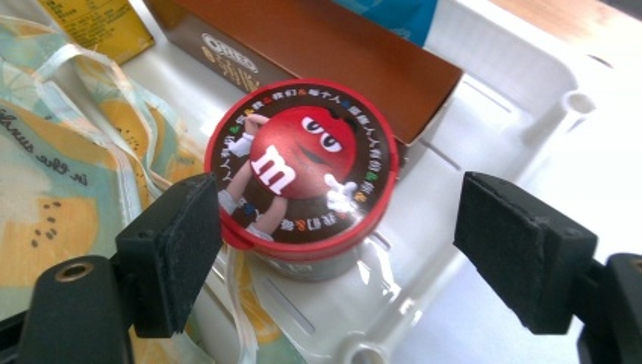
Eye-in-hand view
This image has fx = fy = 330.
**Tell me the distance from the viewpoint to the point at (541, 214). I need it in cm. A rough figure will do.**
7

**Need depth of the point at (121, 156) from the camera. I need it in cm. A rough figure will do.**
12

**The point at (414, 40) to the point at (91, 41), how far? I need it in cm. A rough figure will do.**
19

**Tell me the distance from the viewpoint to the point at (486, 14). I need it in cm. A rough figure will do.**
19

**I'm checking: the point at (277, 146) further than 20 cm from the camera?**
no

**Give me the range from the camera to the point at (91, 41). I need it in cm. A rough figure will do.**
19

